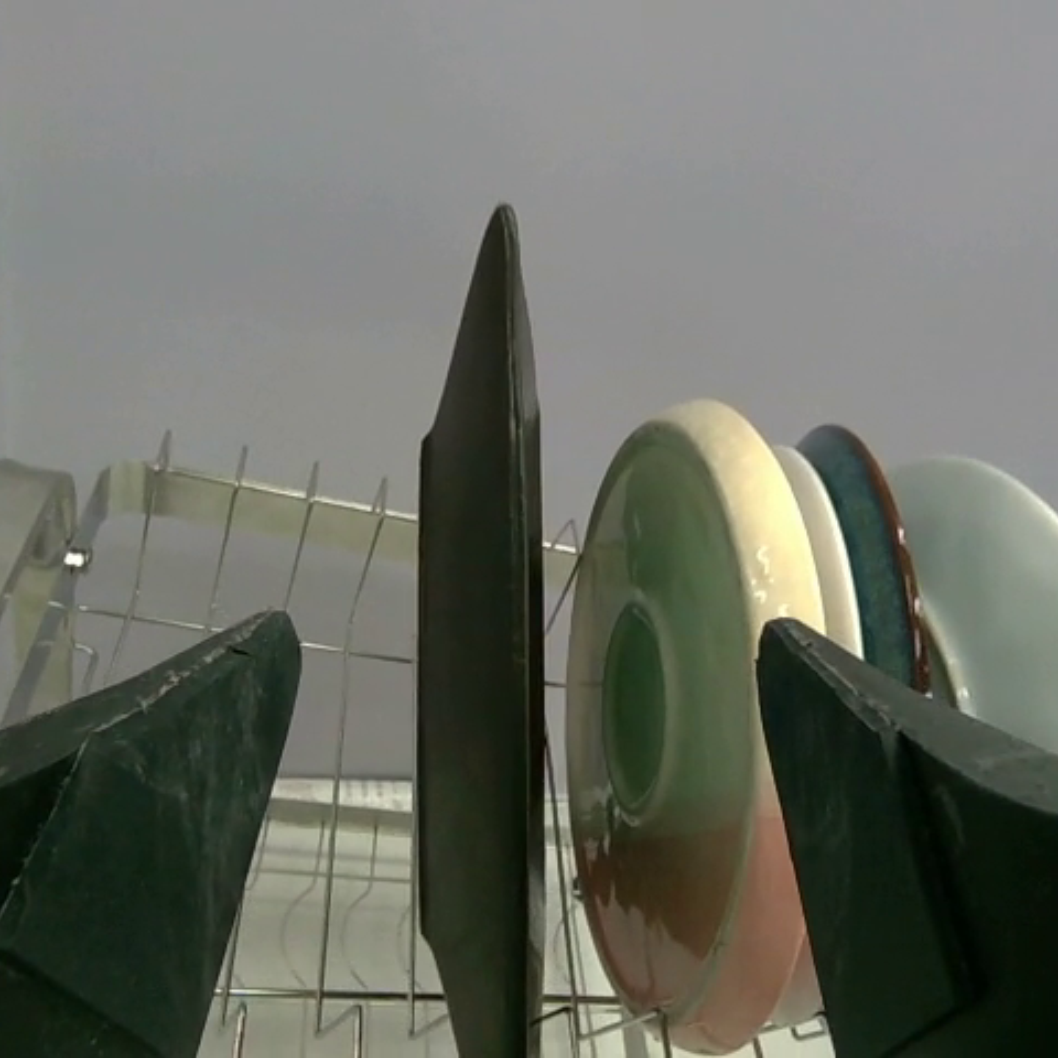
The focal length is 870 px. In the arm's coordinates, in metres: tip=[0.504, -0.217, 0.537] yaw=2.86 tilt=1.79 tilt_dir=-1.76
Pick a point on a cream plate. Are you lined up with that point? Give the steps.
Cream plate: pixel (1039, 660)
Spot straight below the gripper: (491, 693)
Gap right in the picture ≈ 0.170 m
Gap up in the picture ≈ 0.074 m
Picture right, in the arm's axes = (cos(yaw), sin(yaw)) = (cos(2.86), sin(2.86)) = (-0.961, 0.278)
Picture up, in the arm's axes = (-sin(yaw), cos(yaw)) = (-0.278, -0.961)
Move = gap right × picture right + gap up × picture up = 0.170 × (-0.961, 0.278) + 0.074 × (-0.278, -0.961) = (-0.184, -0.024) m
Target = tip + move = (0.504, -0.217) + (-0.184, -0.024) = (0.320, -0.241) m
Length of the move = √((-0.184)² + (-0.024)²) = 0.186 m
Lined up (within 0.02 m)? 0.186 ≥ 0.02, so no
